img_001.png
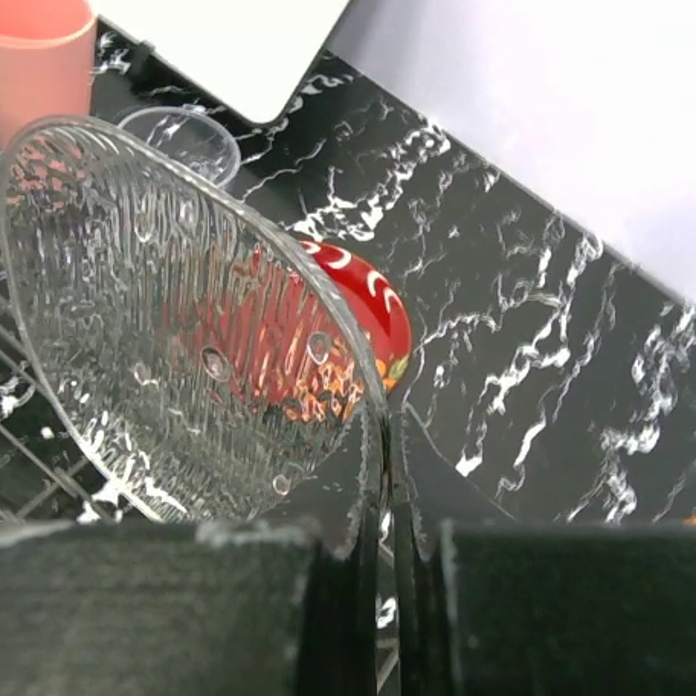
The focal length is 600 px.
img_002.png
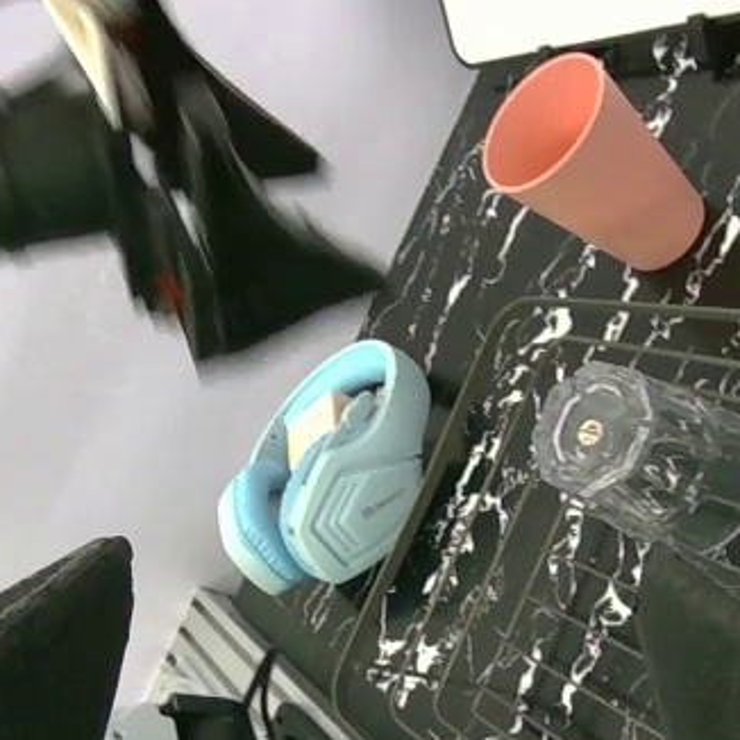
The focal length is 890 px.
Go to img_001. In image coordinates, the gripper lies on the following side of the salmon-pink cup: right.
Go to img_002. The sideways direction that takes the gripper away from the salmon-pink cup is left.
